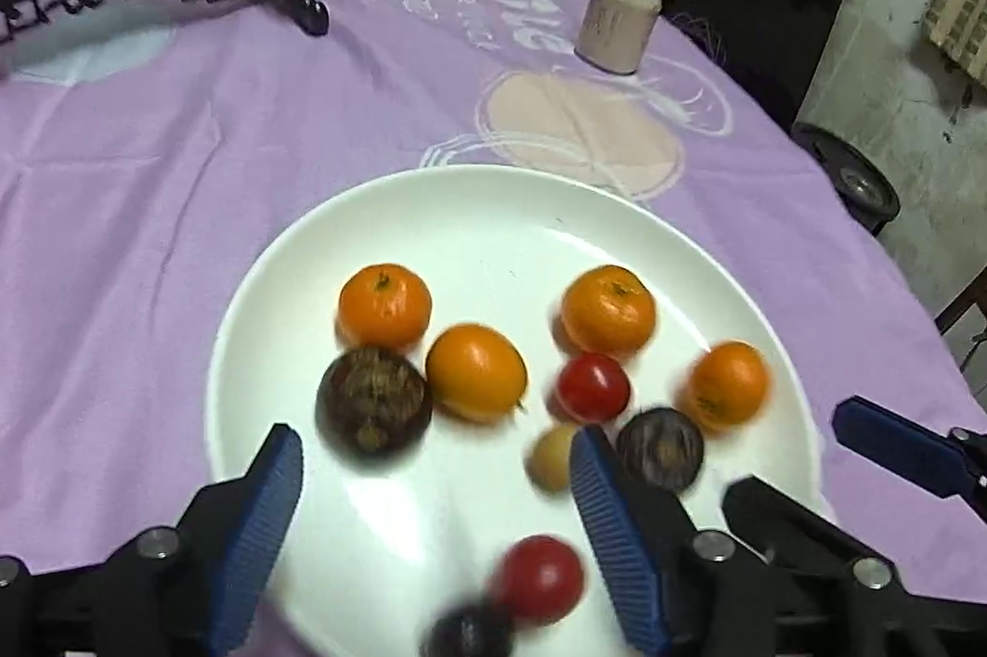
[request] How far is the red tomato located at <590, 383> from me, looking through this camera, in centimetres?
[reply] 21.7 cm.
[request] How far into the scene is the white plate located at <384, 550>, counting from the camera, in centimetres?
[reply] 18.4 cm.
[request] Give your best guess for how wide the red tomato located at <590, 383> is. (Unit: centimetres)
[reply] 2.8 cm.
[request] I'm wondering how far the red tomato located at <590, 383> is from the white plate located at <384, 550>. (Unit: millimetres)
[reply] 101 mm.
